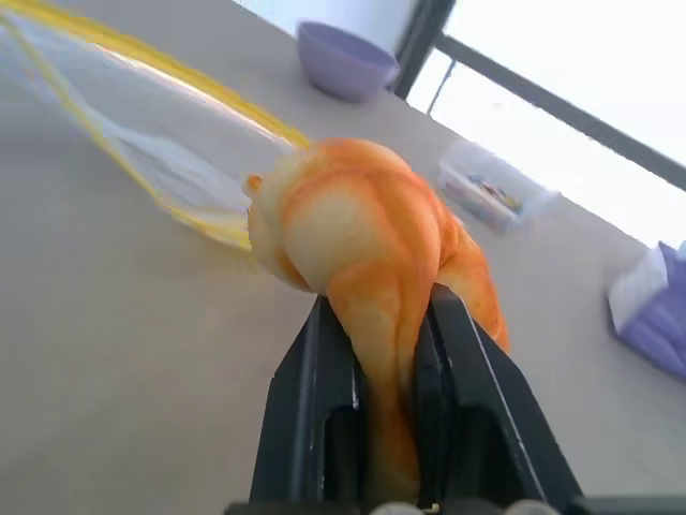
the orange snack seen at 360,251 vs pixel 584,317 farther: pixel 584,317
